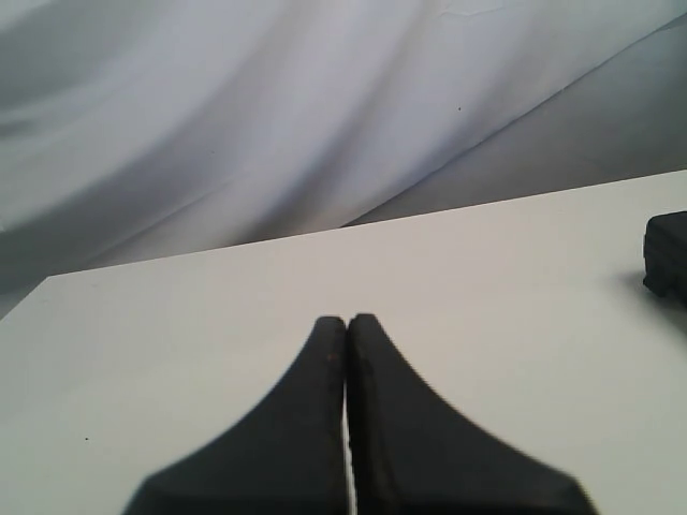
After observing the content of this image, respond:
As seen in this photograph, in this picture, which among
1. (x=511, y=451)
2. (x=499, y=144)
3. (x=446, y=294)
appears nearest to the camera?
(x=511, y=451)

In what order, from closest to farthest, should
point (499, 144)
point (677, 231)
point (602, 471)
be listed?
1. point (602, 471)
2. point (677, 231)
3. point (499, 144)

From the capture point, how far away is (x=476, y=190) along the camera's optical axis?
3.283ft

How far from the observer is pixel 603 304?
45.5 centimetres

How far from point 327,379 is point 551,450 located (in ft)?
1.000

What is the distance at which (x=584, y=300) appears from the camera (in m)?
0.465

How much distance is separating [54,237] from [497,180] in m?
0.823

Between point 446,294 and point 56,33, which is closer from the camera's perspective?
point 446,294

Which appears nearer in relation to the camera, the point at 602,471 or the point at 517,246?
the point at 602,471

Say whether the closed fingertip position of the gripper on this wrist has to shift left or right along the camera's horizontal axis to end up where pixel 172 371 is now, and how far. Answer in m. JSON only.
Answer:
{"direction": "left", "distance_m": 0.161}

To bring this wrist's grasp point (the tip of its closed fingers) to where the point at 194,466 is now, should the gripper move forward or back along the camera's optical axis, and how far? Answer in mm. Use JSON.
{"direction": "back", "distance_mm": 60}

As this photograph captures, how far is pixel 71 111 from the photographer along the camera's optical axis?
883 millimetres

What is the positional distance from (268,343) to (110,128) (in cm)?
58.0

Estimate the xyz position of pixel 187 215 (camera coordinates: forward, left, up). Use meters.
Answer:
(1.002, 0.292, 0.036)

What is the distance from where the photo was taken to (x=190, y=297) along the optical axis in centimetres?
62.6

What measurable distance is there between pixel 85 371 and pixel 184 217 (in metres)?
0.506

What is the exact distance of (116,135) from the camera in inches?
35.59

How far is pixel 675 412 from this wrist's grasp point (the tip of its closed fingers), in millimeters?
317

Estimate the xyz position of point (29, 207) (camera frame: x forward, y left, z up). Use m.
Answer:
(0.936, 0.547, 0.046)

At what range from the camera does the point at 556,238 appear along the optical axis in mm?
575

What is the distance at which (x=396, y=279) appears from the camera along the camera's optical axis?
564 mm

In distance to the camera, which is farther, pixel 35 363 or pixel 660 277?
pixel 35 363

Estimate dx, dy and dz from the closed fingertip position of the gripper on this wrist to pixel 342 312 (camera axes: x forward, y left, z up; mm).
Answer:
(410, 1, -47)

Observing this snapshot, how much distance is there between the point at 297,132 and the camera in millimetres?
932

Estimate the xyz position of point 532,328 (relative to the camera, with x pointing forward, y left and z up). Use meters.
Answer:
(0.445, -0.160, -0.080)

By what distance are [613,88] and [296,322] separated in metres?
0.729

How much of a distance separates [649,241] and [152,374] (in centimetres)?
45.8
